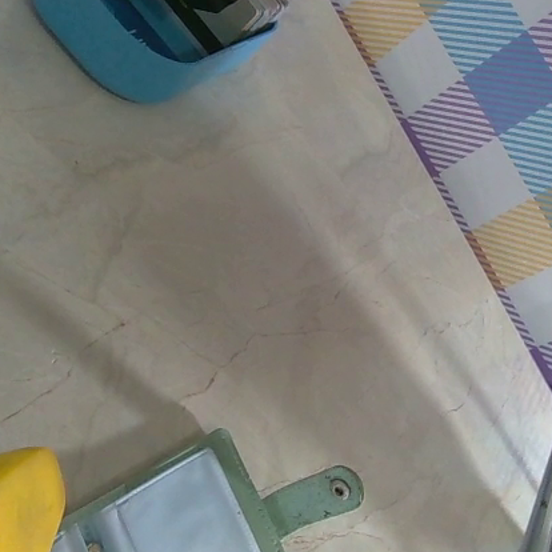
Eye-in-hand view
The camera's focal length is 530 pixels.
fingertip aim correction toward the snap - 0.6 in right; 4.9 in down.
hand-frame displacement to the tray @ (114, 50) - 4.2 in left; 2.3 in up; 9.6 in forward.
the card holder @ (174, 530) left/right from fingers - 2.1 in left.
